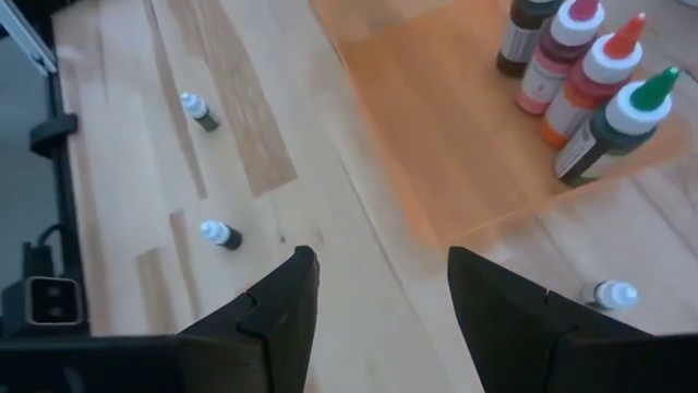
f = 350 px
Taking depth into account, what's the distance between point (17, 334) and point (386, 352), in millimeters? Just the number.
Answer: 286
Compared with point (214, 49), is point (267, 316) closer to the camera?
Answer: yes
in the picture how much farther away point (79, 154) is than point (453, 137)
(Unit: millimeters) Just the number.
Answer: 74
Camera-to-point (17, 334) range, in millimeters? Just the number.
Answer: 274
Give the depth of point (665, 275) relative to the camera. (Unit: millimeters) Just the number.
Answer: 252
